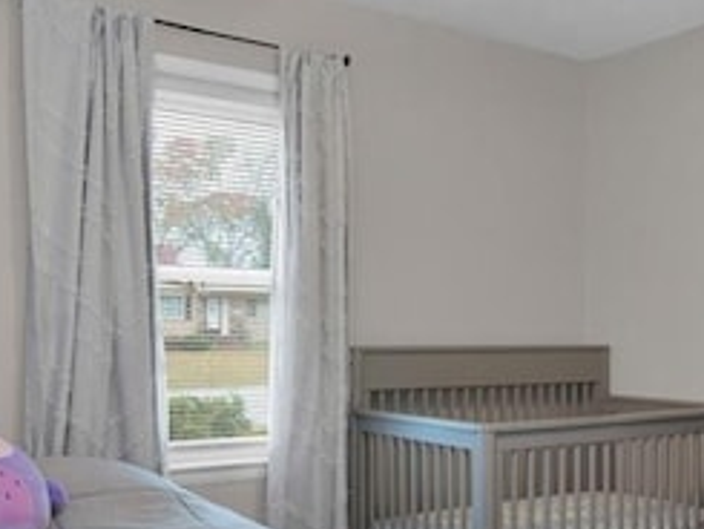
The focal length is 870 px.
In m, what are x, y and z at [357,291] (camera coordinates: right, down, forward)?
(0.02, 0.12, 3.53)

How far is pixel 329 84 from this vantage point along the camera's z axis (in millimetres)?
3434

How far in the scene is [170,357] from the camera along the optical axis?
10.3 feet

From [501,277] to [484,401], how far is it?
0.57 m

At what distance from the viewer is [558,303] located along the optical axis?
4179mm

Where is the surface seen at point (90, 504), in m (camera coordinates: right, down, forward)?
(-0.67, 0.62, 2.19)

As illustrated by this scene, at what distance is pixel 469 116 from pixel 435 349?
107 cm

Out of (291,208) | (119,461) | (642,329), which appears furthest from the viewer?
(642,329)

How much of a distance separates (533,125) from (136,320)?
2.18m

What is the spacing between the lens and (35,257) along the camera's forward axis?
2.76 meters

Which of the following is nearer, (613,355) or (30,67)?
(30,67)

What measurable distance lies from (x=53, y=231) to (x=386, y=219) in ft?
4.57

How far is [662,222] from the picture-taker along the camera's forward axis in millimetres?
3951

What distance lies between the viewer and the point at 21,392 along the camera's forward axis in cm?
276

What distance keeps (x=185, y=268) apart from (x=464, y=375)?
1323 mm

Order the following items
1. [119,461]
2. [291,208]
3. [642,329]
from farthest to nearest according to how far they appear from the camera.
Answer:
[642,329] → [291,208] → [119,461]

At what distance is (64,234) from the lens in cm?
281

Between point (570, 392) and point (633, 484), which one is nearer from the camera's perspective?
point (633, 484)

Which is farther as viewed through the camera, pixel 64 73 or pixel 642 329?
pixel 642 329

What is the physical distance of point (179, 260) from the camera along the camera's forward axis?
10.5ft

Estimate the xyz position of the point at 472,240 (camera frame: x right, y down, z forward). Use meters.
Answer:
(0.54, -0.10, 3.90)

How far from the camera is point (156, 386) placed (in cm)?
292

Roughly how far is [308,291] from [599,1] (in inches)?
64.9
